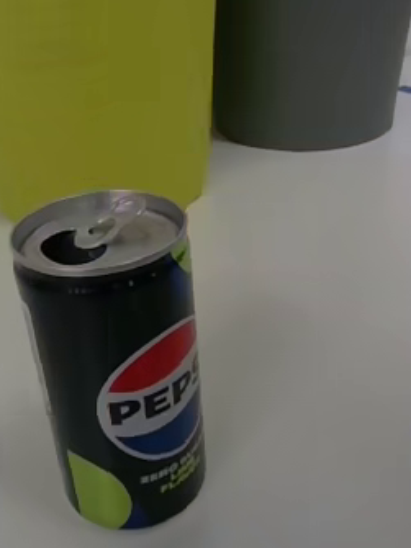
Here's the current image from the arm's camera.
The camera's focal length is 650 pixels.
Range to point (102,393) (cm)? Format: JSON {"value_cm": 18.6}
Range to point (4,133) (cm)? Format: JSON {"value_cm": 40.0}
Range to the can at (113,365) (cm)? Format: JSON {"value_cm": 18.1}
